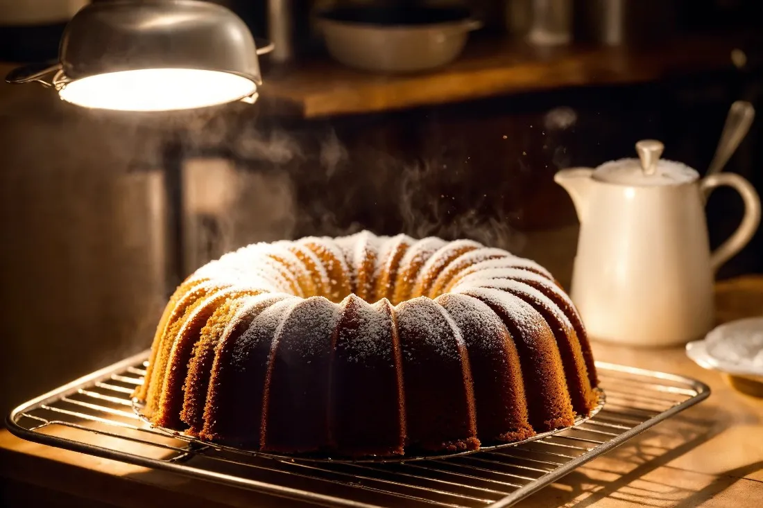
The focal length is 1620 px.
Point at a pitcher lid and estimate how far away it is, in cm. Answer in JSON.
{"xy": [646, 168], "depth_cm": 109.0}
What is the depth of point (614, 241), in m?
1.091
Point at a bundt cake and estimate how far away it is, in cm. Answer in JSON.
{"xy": [367, 349], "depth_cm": 88.2}
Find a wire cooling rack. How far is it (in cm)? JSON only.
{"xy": [337, 482], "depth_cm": 84.8}
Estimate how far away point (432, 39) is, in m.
1.578
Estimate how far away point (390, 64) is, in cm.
158.6
